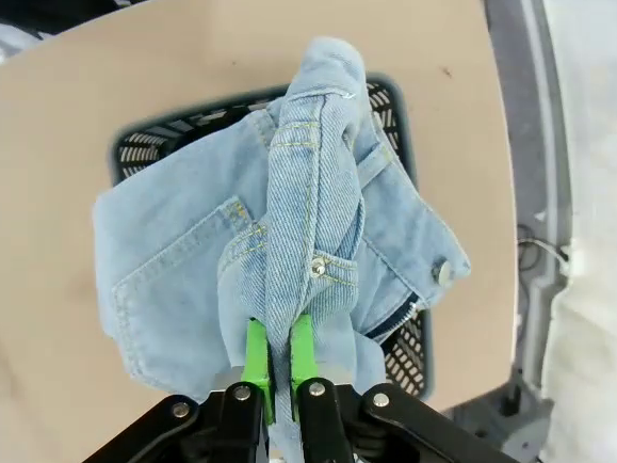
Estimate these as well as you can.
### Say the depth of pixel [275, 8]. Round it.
Maybe 36 cm.

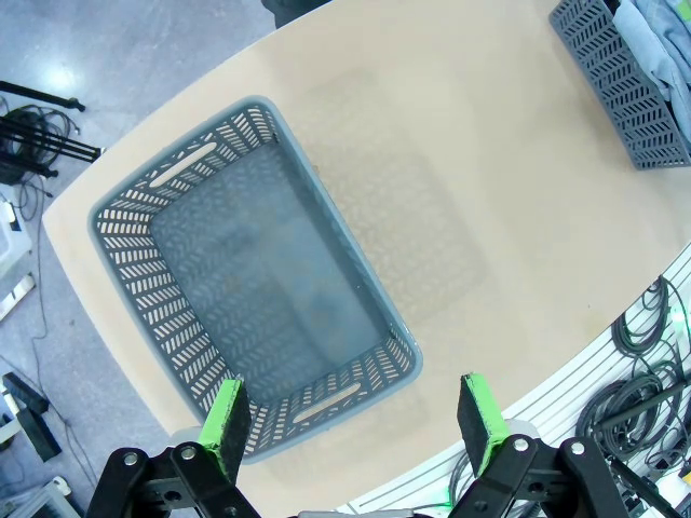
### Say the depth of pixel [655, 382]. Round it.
Maybe 61 cm.

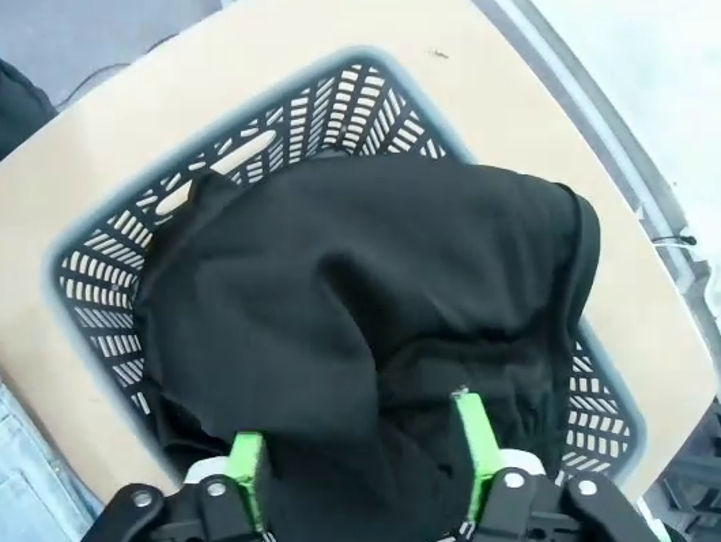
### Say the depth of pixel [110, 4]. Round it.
Maybe 124 cm.

